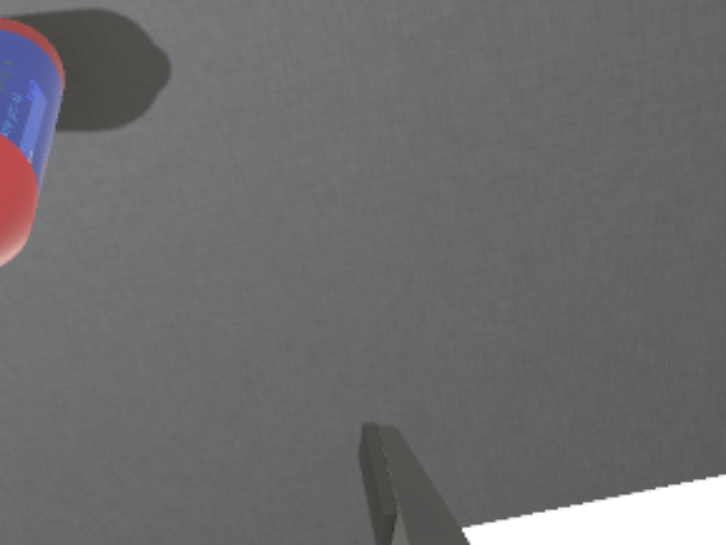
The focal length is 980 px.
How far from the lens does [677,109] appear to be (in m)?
0.587

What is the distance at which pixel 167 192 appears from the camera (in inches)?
22.31

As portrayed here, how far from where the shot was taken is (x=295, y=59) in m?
0.529

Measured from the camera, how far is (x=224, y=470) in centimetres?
71.2

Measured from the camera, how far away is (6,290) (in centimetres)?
59.1

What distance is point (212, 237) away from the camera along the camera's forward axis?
591 millimetres

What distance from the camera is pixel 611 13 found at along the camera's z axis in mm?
544
